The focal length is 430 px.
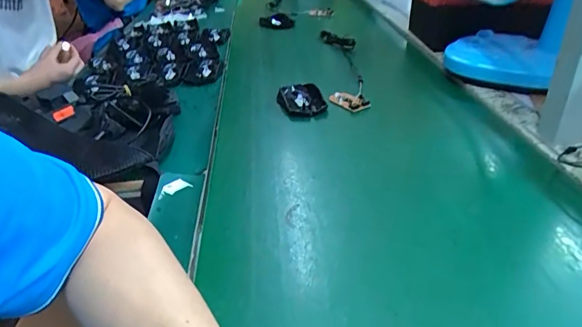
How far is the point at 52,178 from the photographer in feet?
0.976

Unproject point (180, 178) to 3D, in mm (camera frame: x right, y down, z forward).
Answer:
(-130, 17, 502)

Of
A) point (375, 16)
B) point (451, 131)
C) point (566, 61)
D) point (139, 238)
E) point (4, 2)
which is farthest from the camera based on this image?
point (375, 16)

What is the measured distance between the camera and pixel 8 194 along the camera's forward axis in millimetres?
256

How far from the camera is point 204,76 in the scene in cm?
80.4

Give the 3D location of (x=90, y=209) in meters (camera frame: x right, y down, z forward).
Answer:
(-0.148, 0.033, 0.316)

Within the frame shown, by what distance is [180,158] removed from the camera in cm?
55.9

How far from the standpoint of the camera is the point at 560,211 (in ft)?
1.552

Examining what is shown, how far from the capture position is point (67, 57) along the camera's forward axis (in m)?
1.009

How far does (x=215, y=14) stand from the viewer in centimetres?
131.6

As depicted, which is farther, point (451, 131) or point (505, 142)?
point (451, 131)

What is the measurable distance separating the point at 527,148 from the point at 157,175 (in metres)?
0.458

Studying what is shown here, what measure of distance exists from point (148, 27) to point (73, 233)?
1.004m

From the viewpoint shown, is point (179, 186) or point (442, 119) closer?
point (179, 186)

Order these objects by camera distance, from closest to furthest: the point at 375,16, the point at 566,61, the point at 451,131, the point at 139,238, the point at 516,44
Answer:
the point at 139,238, the point at 566,61, the point at 451,131, the point at 516,44, the point at 375,16

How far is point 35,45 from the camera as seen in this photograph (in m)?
1.039

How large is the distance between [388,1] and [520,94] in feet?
2.800

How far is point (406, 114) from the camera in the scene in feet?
2.375

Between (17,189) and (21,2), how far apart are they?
0.933 metres

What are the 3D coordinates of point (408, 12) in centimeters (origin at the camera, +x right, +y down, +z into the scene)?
(33.4, -43.1, 121.7)

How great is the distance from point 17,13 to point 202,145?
27.90 inches

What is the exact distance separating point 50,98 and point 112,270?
1.369 ft

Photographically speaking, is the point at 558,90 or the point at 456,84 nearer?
the point at 558,90
